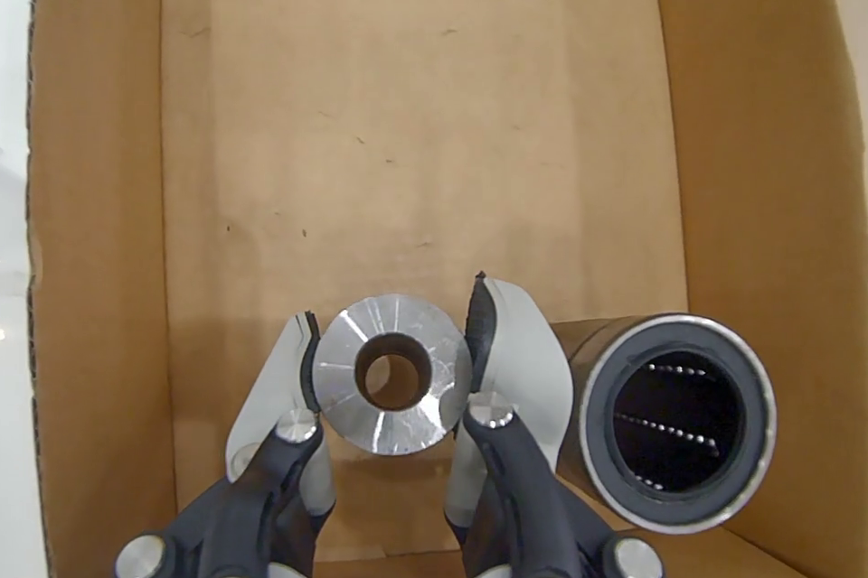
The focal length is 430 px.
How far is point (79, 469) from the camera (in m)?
0.102
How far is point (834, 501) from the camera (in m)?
0.120
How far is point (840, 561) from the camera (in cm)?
11.7
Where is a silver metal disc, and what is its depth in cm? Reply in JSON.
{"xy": [393, 323], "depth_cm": 11.4}
